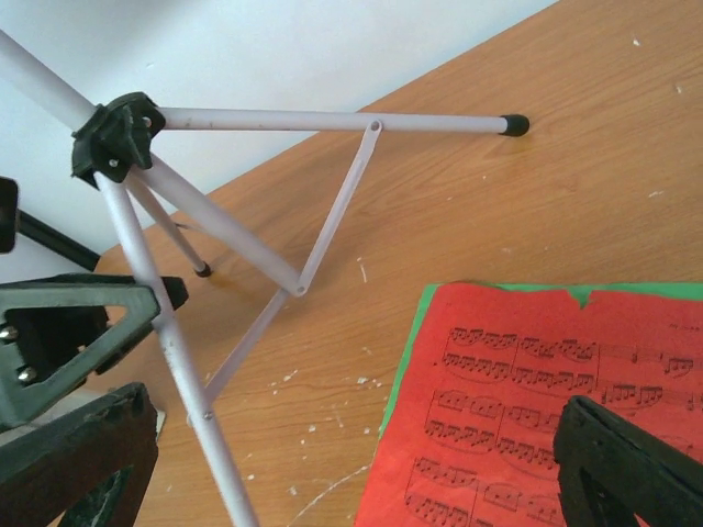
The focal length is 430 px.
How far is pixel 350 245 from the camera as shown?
1.436 ft

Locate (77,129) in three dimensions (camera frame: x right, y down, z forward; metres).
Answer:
(-0.151, -0.073, 0.235)

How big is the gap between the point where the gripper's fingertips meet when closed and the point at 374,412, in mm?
239

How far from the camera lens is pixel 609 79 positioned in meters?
0.36

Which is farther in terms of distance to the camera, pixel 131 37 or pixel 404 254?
pixel 131 37

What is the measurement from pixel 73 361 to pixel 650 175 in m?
0.37

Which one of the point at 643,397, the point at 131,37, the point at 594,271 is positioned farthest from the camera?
the point at 131,37

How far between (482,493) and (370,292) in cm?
18.5

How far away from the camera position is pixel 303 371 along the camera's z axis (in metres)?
0.38

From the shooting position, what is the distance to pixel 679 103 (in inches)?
12.40

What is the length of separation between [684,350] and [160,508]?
426 millimetres

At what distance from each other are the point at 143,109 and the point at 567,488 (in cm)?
25.7

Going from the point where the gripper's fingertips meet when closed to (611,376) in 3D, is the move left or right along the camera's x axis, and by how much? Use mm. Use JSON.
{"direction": "right", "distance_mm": 146}

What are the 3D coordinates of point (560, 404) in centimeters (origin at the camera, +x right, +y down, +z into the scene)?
(12.3, 8.4, 25.1)

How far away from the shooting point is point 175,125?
0.26m

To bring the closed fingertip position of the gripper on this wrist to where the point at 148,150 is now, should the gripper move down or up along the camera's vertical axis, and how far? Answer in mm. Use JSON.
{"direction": "up", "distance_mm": 95}

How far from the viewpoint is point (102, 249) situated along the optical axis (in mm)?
868

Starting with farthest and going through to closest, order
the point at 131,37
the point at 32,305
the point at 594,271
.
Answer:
1. the point at 131,37
2. the point at 594,271
3. the point at 32,305

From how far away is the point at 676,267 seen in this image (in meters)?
0.26

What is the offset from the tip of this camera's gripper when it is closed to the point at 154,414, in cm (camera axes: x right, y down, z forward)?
(-4.7, 0.3, 0.4)

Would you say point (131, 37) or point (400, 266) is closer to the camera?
point (400, 266)

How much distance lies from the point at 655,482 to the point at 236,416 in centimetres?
38.3

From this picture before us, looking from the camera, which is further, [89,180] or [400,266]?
[400,266]

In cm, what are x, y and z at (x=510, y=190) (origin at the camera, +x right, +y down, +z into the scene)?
(13.4, -6.0, 36.1)

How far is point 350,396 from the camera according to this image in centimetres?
34.0

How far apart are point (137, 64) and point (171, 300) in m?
0.43

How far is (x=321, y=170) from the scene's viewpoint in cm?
54.8
